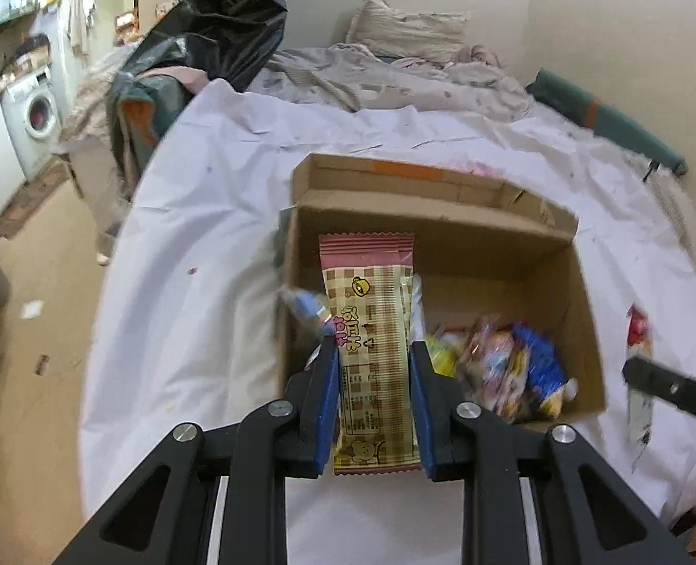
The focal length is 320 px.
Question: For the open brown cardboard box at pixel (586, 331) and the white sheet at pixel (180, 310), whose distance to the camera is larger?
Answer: The white sheet.

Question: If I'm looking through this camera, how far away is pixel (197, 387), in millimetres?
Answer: 276 mm.

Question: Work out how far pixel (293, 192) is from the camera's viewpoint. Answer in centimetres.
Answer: 25 cm.

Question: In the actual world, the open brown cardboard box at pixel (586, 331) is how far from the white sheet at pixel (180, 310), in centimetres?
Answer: 42 cm.

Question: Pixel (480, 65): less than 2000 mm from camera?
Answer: Yes.

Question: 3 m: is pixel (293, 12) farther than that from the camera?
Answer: No.

